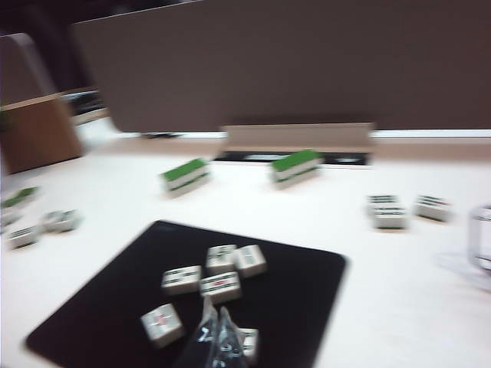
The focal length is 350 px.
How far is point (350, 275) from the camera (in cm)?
45.9
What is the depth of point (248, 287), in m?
0.47
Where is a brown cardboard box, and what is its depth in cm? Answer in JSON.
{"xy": [38, 137], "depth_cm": 98.4}
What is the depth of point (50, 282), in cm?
55.4
